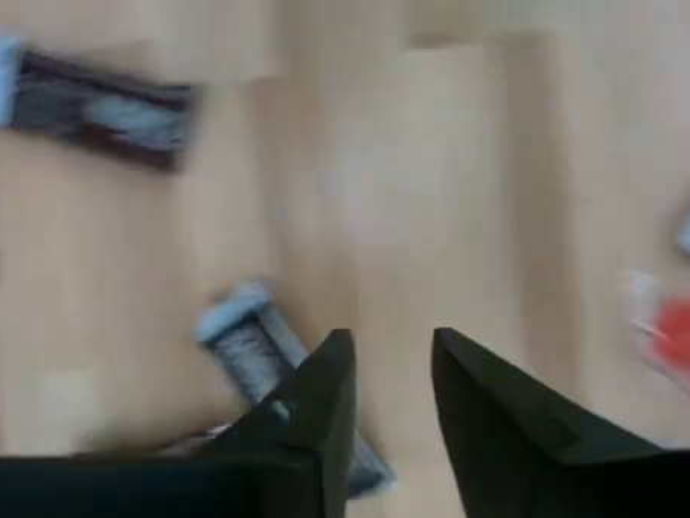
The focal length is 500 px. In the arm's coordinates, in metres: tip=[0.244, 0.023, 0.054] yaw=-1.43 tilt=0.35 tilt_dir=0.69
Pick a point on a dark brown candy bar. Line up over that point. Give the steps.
Dark brown candy bar: at (78, 104)
Spot straight below the gripper: (423, 315)
Offset right in the picture ≈ -0.120 m
Offset up in the picture ≈ 0.073 m
Picture right, in the arm's axes = (cos(yaw), sin(yaw)) = (cos(-1.43), sin(-1.43)) = (0.140, -0.990)
Picture up, in the arm's axes = (-sin(yaw), cos(yaw)) = (0.990, 0.140)
Move = offset right * picture right + offset up * picture up = -0.120 * (0.140, -0.990) + 0.073 * (0.990, 0.140) = (0.055, 0.129) m
Target = tip + move = (0.244, 0.023) + (0.055, 0.129) = (0.299, 0.152) m
Length of the move = sqrt(0.055^2 + 0.129^2) = 0.140 m
Lined up before the move (within 0.02 m)? 0.140 >= 0.02, so no
